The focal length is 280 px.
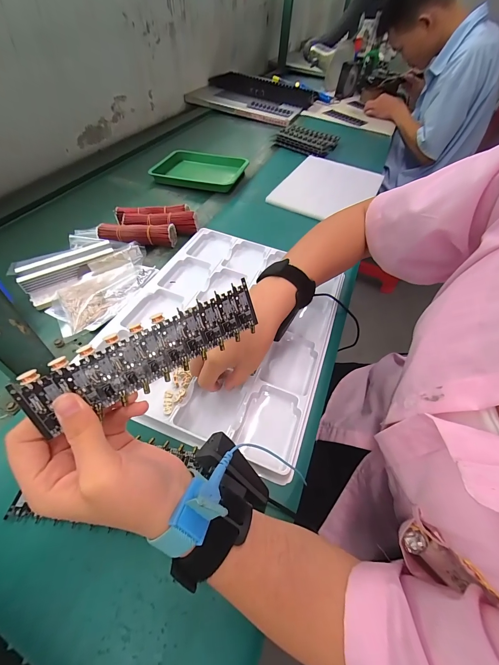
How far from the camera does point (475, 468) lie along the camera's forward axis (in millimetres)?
151

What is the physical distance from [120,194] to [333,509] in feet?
2.497

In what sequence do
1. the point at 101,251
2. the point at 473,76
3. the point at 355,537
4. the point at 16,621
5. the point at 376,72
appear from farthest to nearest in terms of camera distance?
the point at 376,72, the point at 473,76, the point at 101,251, the point at 355,537, the point at 16,621

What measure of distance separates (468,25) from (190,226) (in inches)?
43.86

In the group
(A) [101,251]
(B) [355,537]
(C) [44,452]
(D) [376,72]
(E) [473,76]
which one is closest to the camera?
(C) [44,452]

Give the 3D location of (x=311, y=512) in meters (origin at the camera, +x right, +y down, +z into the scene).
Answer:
(0.093, 0.267, 0.413)

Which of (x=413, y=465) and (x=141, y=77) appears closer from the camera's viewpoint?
(x=413, y=465)

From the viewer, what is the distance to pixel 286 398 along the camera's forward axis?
338mm

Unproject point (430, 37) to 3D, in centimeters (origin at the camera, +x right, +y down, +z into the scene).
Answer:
(60.8, -99.1, 93.4)

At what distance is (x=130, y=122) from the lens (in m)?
0.897

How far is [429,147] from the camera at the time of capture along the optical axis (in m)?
0.970

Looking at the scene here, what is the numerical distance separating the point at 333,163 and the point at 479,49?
1.823 ft

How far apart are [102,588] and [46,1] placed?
3.390 ft

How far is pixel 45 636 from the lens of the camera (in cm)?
20.3

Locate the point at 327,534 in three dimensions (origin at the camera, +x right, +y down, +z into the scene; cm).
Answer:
(11.1, 28.9, 39.9)

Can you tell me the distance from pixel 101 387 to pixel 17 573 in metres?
0.185

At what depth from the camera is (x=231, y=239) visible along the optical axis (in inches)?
20.43

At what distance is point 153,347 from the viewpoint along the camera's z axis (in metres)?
0.194

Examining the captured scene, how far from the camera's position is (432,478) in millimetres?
208

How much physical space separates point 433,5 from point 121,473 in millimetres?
1429

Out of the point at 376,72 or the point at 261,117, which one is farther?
the point at 376,72

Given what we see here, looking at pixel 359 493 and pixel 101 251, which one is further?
pixel 101 251

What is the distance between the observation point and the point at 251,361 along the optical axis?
29.6 centimetres
